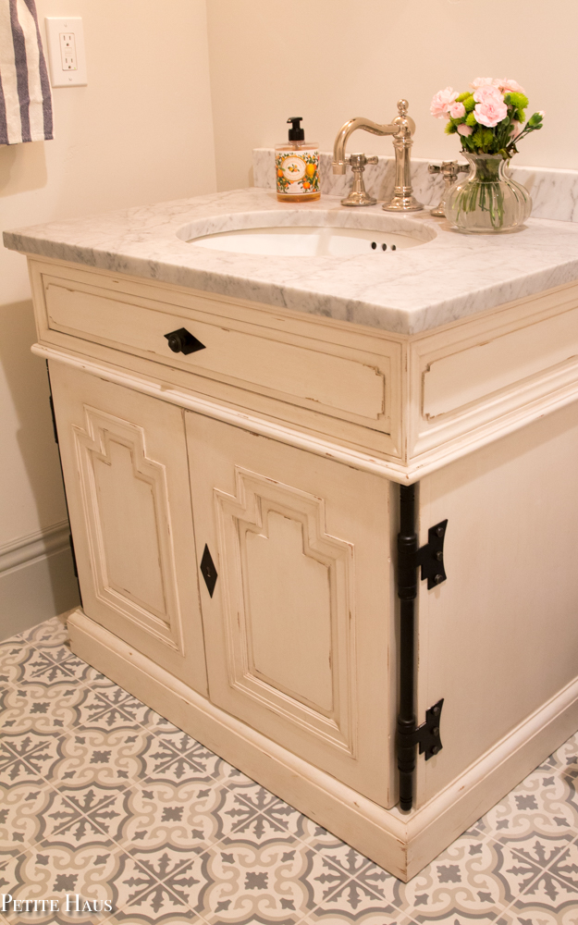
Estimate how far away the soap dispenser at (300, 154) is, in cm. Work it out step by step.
Edges: (294, 117), (298, 201)
Real span ≈ 15.0 cm
Apparent span = sqrt((298 - 294)^2 + (201 - 117)^2) = 84 px
Focal length ≈ 850 px
Distance from the camera = focal length * real span / apparent span = 850 * 15.0 / 84 = 151.8 cm
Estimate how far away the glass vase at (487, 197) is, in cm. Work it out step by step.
Edges: (443, 197), (531, 197)
Real span ≈ 12.0 cm
Apparent span = 531 - 443 = 88 px
Distance from the camera = focal length * real span / apparent span = 850 * 12.0 / 88 = 115.9 cm
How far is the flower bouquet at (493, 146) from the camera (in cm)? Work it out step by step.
Edges: (486, 78), (486, 233)
Real span ≈ 21.2 cm
Apparent span = 233 - 78 = 155 px
Distance from the camera = focal length * real span / apparent span = 850 * 21.2 / 155 = 116.3 cm
